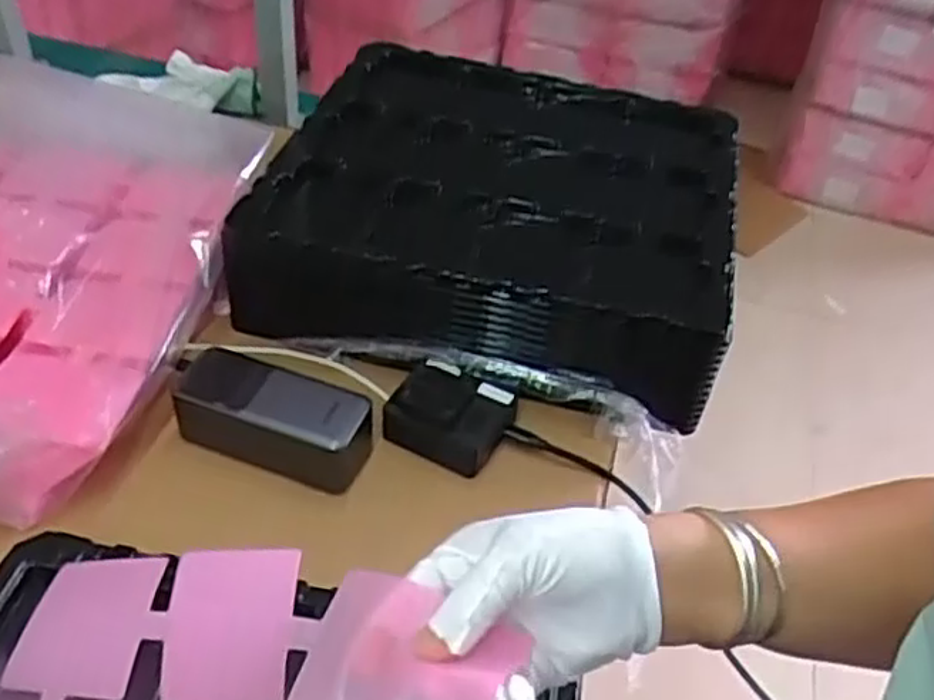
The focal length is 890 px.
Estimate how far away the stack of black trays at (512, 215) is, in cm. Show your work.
Endpoints: (226, 218), (731, 332)
Actual size: about 45.0 cm
Size in the image = sqrt((731 - 226)^2 + (332 - 218)^2) = 518 px
Distance = focal length * actual size / size in the image = 890 * 45.0 / 518 = 77.3 cm
